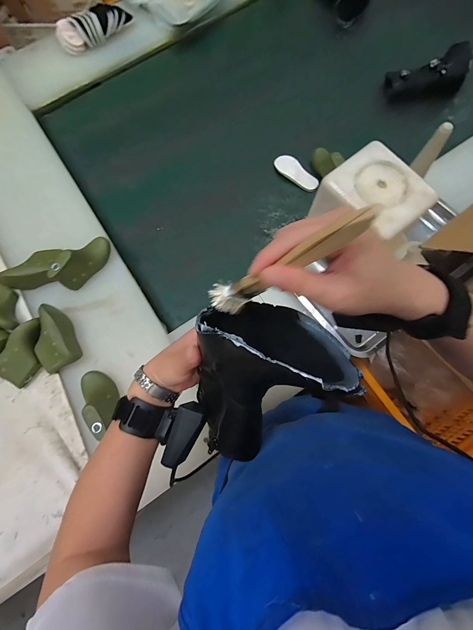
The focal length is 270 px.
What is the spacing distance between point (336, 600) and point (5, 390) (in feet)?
2.220

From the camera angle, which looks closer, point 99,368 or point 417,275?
point 417,275

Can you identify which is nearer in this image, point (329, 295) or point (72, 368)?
point (329, 295)

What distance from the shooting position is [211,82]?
83.6 cm

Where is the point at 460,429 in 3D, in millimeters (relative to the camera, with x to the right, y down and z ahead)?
(532, 272, 650)

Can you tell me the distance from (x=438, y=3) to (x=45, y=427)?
1698mm

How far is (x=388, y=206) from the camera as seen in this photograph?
424 mm

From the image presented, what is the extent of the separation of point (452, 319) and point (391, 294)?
0.056 meters

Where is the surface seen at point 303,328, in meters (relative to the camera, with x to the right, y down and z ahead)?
(0.061, 0.012, 0.252)

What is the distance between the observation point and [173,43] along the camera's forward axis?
33.56 inches

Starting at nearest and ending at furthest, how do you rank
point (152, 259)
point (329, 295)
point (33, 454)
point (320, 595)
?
point (320, 595), point (329, 295), point (33, 454), point (152, 259)

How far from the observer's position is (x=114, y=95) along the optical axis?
848 millimetres

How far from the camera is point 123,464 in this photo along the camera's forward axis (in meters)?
0.284

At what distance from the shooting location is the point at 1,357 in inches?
20.87

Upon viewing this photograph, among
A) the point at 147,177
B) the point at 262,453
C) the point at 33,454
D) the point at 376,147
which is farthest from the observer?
the point at 147,177

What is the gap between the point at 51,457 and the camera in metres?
0.499

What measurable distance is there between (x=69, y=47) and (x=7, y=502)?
3.990ft

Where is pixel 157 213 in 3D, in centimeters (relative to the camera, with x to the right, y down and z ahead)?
(-21.6, -27.7, 74.4)

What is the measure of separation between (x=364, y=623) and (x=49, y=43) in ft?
4.622

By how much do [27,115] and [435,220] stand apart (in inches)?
44.51

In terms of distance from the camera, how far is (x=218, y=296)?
0.772 feet

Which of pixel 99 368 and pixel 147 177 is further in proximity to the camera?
pixel 147 177

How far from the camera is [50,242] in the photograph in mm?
665
